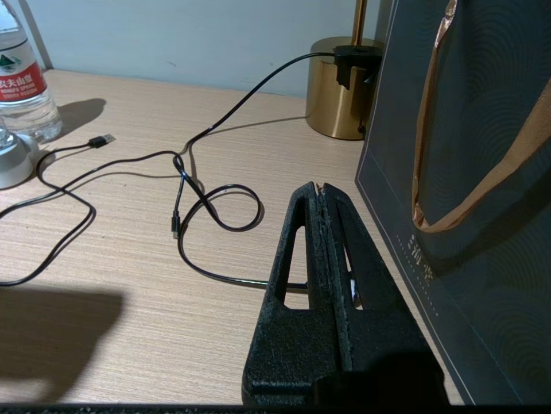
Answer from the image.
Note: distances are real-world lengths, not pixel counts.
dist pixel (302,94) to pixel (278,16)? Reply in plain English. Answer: Around 11.8 cm.
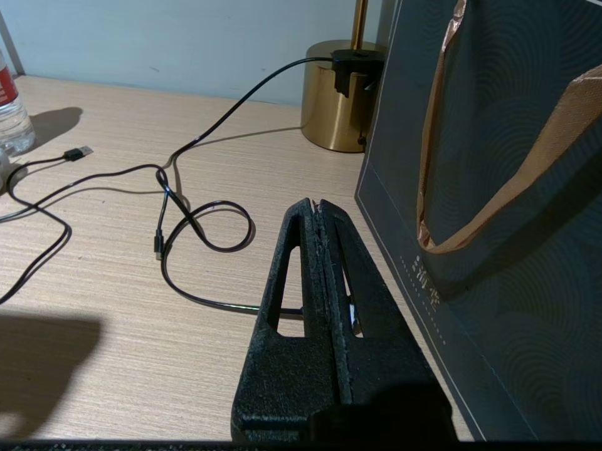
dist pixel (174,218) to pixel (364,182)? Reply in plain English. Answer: Around 19.5 cm.
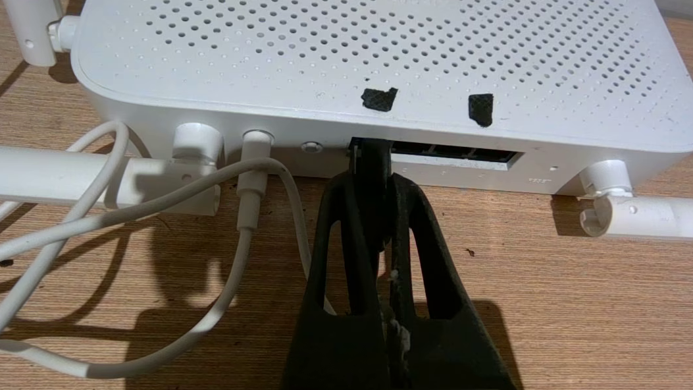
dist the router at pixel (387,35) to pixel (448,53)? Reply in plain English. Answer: Around 1.9 cm.
